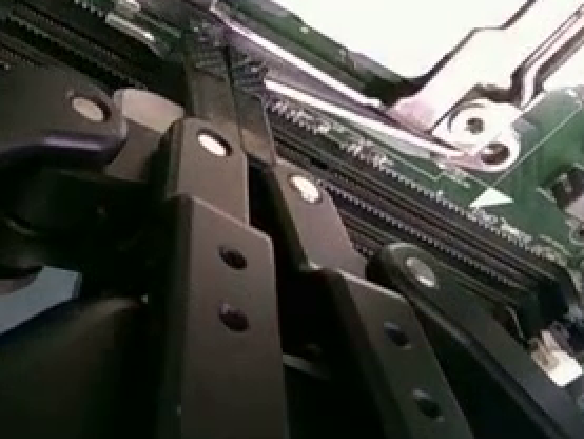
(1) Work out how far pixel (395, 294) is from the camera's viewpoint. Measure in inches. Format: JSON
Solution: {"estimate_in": 4.2}
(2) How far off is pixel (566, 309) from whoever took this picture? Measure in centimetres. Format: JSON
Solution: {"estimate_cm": 18.9}
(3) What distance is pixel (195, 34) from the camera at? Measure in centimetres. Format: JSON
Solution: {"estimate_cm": 15.0}
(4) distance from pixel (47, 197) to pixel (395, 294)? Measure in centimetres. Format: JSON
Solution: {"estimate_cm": 4.4}
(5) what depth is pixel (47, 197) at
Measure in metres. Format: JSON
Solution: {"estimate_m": 0.102}
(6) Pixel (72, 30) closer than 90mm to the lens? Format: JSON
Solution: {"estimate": false}
